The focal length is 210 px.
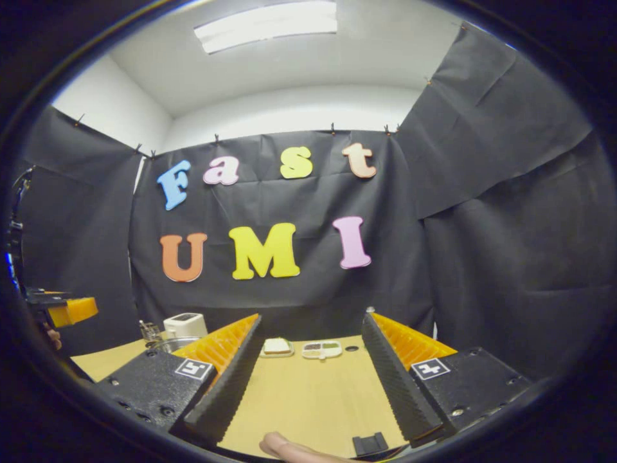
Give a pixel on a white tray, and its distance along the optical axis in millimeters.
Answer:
[322, 349], 712 millimeters

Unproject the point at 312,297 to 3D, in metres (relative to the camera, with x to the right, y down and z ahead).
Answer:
(0.017, 0.375, 1.000)

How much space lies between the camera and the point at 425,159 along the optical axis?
94.0 cm

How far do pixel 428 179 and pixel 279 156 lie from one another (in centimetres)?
89.5

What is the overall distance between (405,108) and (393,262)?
2.222 m

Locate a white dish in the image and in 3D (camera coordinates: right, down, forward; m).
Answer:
[276, 348], at (-0.131, 0.535, 0.714)

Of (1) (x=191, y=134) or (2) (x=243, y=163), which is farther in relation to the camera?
(1) (x=191, y=134)

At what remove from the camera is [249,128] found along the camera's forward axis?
1.876 m

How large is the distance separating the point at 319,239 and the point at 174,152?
1.296 m

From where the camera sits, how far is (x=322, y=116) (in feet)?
6.154

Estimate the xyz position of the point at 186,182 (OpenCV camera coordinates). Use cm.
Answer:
(-78.2, -36.2, 113.9)

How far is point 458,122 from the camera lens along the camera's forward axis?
60.8cm

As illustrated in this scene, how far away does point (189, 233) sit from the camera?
1.050 m

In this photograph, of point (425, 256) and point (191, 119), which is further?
point (191, 119)

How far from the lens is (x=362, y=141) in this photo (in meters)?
1.253

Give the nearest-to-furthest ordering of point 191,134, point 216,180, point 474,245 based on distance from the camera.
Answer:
1. point 474,245
2. point 216,180
3. point 191,134

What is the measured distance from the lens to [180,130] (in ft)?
6.509

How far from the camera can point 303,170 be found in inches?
47.08

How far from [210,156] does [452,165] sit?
4.636ft
